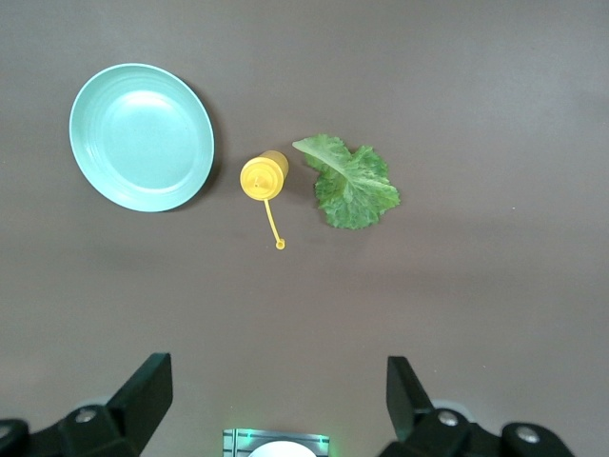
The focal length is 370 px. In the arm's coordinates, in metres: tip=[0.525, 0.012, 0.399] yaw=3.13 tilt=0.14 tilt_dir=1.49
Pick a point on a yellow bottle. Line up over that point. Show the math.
Yellow bottle: pixel (265, 171)
Where the gripper would land: (299, 201)
Gap right in the image ≈ -0.033 m
Gap up in the image ≈ 0.060 m
Image right, in the arm's axes = (cos(yaw), sin(yaw)) = (cos(3.13), sin(3.13)) = (-1.000, 0.012)
Image up, in the arm's axes = (-sin(yaw), cos(yaw)) = (-0.012, -1.000)
Move = gap right × image right + gap up × image up = -0.033 × (-1.000, 0.012) + 0.060 × (-0.012, -1.000) = (0.032, -0.060) m
Target = tip + move = (0.525, 0.012) + (0.032, -0.060) = (0.557, -0.048) m
Length of the move = √(0.032² + (-0.060)²) = 0.068 m
Already lined up (within 0.02 m)? 0.068 ≥ 0.02, so no
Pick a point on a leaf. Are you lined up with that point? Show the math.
Leaf: pixel (354, 189)
Where the gripper would land: (299, 201)
Gap right in the image ≈ 0.080 m
Gap up in the image ≈ 0.019 m
Image right, in the arm's axes = (cos(yaw), sin(yaw)) = (cos(3.13), sin(3.13)) = (-1.000, 0.012)
Image up, in the arm's axes = (-sin(yaw), cos(yaw)) = (-0.012, -1.000)
Move = gap right × image right + gap up × image up = 0.080 × (-1.000, 0.012) + 0.019 × (-0.012, -1.000) = (-0.080, -0.018) m
Target = tip + move = (0.525, 0.012) + (-0.080, -0.018) = (0.445, -0.006) m
Length of the move = √((-0.080)² + (-0.018)²) = 0.082 m
Lined up (within 0.02 m)? 0.082 ≥ 0.02, so no
